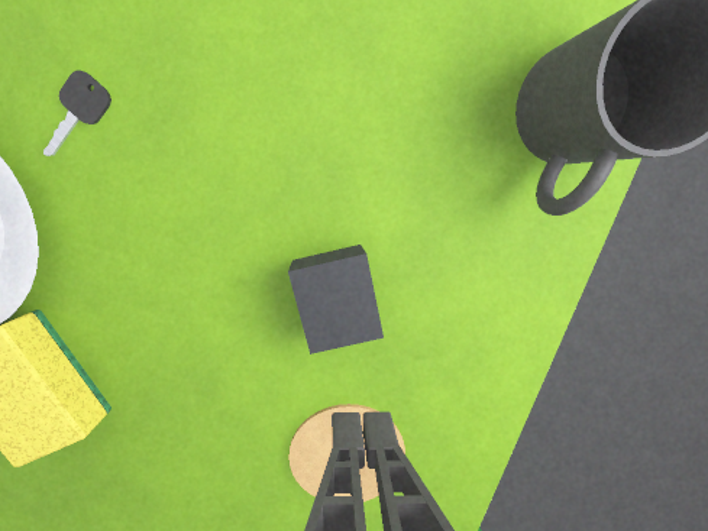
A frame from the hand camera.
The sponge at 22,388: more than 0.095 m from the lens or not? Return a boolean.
True
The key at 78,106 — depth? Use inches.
9.2
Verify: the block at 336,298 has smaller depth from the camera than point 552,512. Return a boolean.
True
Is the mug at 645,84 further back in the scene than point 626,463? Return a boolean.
False
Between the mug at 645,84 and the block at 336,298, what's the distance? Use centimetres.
23.3
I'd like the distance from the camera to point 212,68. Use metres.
0.242
